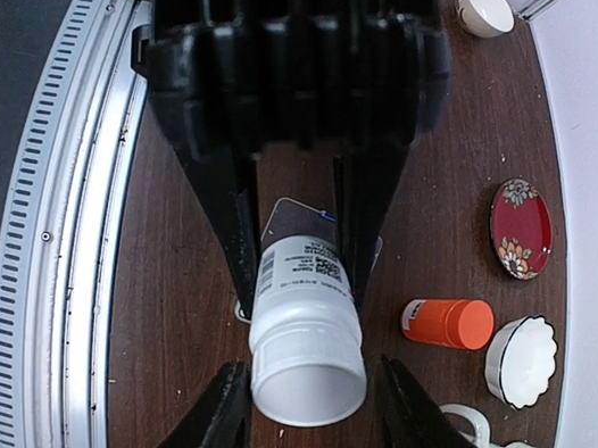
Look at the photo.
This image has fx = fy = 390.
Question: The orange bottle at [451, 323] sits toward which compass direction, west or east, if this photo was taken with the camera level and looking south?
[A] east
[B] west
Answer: [B] west

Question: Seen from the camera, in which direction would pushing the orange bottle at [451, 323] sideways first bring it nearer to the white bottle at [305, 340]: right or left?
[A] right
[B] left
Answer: [B] left

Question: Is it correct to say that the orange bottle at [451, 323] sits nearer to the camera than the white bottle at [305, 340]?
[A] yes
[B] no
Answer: [B] no

